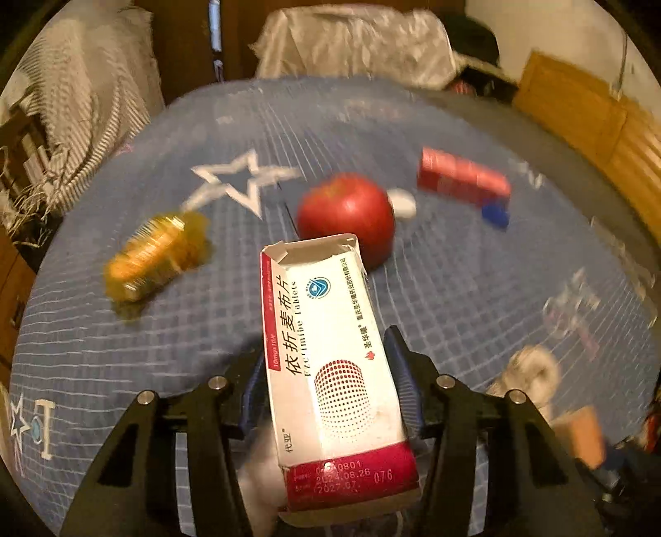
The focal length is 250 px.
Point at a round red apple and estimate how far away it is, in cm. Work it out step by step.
Position in the image: (347, 204)
Edges: (305, 195), (393, 235)
Span in the image = √((393 - 305)² + (235 - 195)²) = 97 px
True span ≈ 7.1 cm
Depth = focal length · true span / span in the image = 250 · 7.1 / 97 = 18.3 cm
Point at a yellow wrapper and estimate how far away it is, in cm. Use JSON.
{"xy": [170, 245], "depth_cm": 16.5}
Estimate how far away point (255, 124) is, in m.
0.397
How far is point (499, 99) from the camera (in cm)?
106.9
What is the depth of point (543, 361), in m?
0.094
